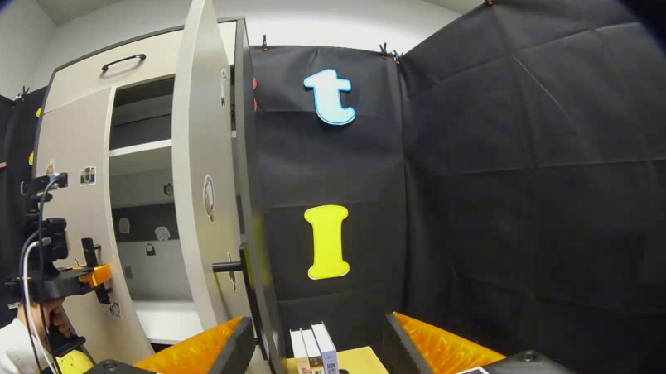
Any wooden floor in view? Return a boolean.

false

